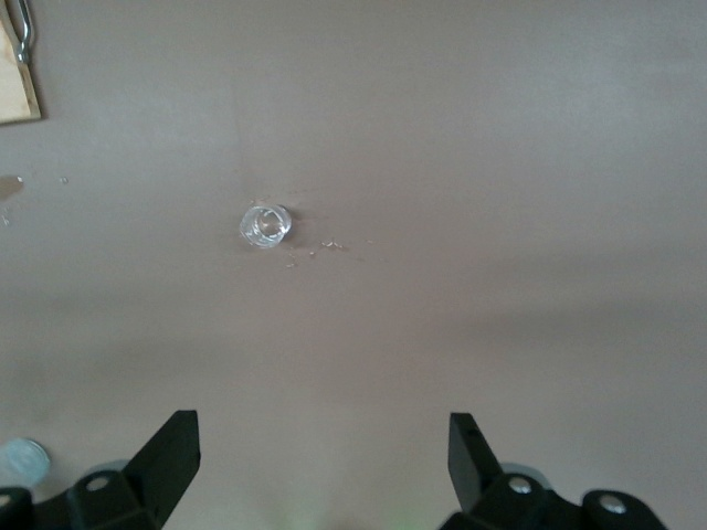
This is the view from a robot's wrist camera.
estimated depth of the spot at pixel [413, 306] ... 56.1 centimeters.
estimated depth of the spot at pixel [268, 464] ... 62.2 centimeters.
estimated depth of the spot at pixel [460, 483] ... 13.2 centimeters.
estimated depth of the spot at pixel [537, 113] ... 50.3 centimeters.
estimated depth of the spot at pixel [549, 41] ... 48.5 centimeters.
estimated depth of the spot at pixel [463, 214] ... 53.2 centimeters.
